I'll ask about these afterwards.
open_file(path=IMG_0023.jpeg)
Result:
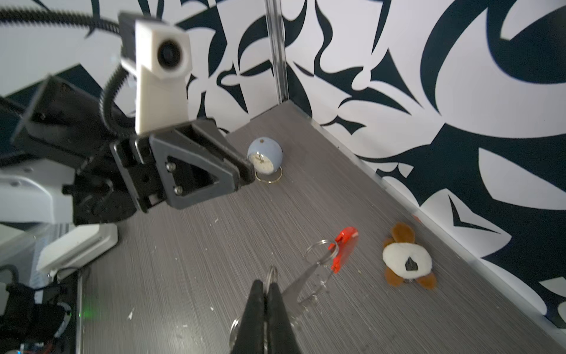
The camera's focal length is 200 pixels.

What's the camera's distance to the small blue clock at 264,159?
18.9 inches.
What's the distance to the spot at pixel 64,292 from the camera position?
17.7 inches.
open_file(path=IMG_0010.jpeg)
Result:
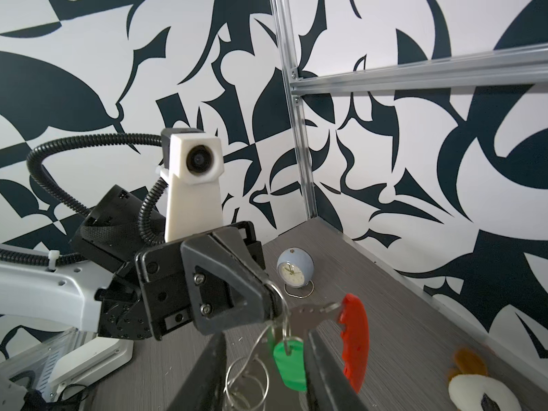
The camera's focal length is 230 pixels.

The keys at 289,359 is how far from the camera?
4.6 inches.
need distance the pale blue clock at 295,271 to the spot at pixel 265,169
13.3 inches.
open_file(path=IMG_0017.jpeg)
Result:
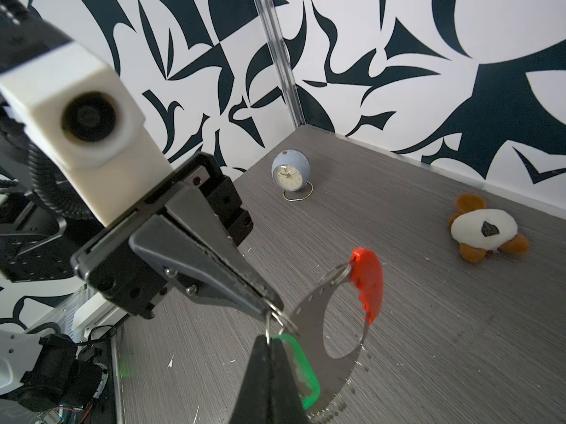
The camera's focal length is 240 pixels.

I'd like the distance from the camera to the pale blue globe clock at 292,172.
20.9 inches.
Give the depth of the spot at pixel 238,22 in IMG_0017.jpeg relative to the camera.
24.0 inches.
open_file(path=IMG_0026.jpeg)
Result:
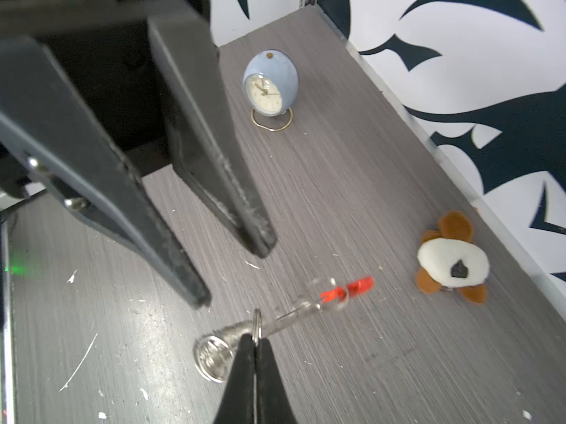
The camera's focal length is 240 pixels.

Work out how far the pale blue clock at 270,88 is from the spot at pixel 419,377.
16.4 inches.
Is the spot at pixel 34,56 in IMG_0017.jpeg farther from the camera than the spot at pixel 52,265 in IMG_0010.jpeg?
No.
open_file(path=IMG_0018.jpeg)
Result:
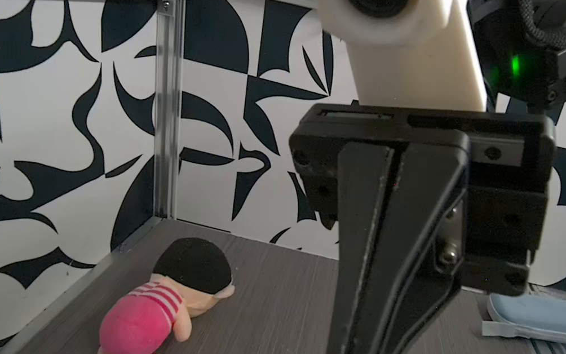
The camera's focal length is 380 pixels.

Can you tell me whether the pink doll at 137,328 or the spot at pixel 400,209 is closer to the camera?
The spot at pixel 400,209.
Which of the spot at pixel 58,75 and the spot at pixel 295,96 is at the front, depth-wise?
The spot at pixel 58,75.
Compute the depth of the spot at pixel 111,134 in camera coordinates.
26.8 inches.
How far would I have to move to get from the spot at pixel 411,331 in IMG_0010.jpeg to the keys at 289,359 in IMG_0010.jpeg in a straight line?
17.5 inches.
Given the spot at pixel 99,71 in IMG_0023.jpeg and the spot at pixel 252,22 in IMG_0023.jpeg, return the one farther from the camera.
The spot at pixel 252,22 in IMG_0023.jpeg.
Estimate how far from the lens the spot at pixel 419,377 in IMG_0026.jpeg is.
12.2 inches.
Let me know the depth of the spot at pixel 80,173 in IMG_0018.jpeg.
24.9 inches.
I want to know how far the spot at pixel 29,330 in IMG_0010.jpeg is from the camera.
23.4 inches.
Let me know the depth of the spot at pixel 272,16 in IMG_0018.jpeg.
27.6 inches.
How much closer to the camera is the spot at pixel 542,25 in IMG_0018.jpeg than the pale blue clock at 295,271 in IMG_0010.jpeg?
13.6 inches.
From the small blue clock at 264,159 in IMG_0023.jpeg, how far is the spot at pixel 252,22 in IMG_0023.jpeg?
14.7 inches.
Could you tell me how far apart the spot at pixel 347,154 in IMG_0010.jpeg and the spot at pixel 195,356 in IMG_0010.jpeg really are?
22.6 inches.
